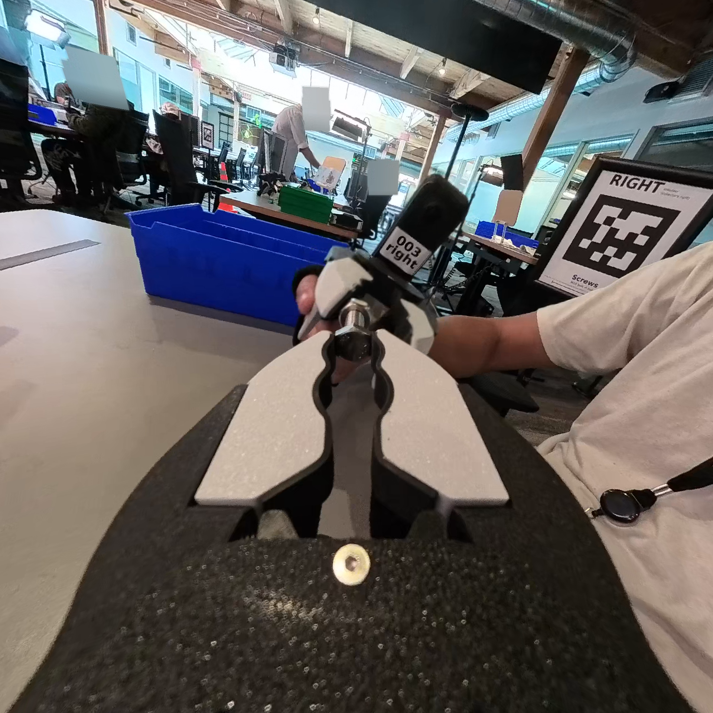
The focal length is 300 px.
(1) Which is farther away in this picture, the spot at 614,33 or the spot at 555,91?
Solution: the spot at 555,91
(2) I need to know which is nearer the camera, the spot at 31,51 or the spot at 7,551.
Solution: the spot at 7,551
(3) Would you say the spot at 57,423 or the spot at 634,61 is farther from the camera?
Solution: the spot at 634,61
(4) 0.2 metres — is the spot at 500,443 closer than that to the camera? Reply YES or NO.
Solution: YES
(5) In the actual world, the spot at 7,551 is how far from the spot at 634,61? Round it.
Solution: roughly 5.2 metres
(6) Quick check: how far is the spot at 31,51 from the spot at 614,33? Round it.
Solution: roughly 6.2 metres
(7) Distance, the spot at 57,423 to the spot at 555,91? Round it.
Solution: roughly 4.8 metres
